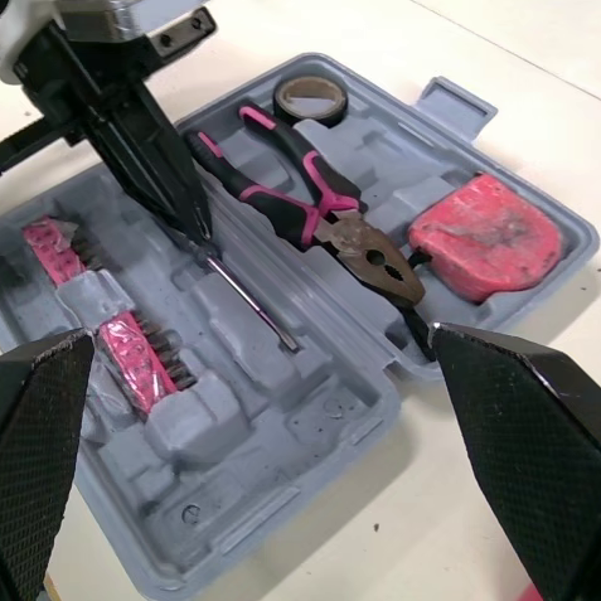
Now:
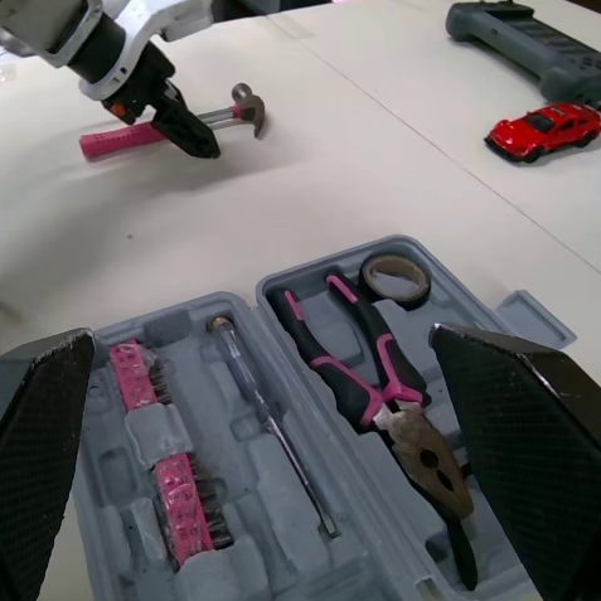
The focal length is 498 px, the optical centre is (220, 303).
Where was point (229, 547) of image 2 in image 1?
[194, 385]
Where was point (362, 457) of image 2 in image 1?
[310, 272]
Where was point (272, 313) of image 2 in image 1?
[190, 157]
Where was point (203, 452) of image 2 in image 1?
[148, 309]
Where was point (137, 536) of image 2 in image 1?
[97, 401]
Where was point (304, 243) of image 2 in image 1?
[210, 86]
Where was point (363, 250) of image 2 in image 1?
[272, 75]
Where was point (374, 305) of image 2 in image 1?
[294, 127]
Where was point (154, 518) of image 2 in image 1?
[109, 379]
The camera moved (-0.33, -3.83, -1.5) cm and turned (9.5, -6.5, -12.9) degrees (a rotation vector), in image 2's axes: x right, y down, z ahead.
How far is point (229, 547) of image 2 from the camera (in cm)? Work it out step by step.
Match in image 1: (194, 385)
Lens distortion: small
Corrected for the turn = (194, 385) rotated by (-9.5, 6.5, 12.9) degrees = (222, 470)
Shift in y = 470 − 547 = -77 px
Pixels from centre = 470 − 303 = 167 px
Depth = (focal length × move down − pixels from centre × move ahead) ÷ shift = (498 × (-3.83) − 167 × (-1.5)) ÷ (-77) = (-1907.34 − (-250.5)) ÷ (-77) = -1656.84 ÷ (-77) = 21.5 cm
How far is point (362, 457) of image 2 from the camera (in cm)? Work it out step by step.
Match in image 1: (310, 272)
Lens distortion: small
Corrected for the turn = (310, 272) rotated by (-9.5, 6.5, 12.9) degrees = (366, 383)
Shift in y = 383 − 457 = -74 px
Pixels from centre = 383 − 303 = 80 px
Depth = (focal length × move down − pixels from centre × move ahead) ÷ shift = (498 × (-3.83) − 80 × (-1.5)) ÷ (-74) = (-1907.34 − (-120)) ÷ (-74) = -1787.34 ÷ (-74) = 24.2 cm
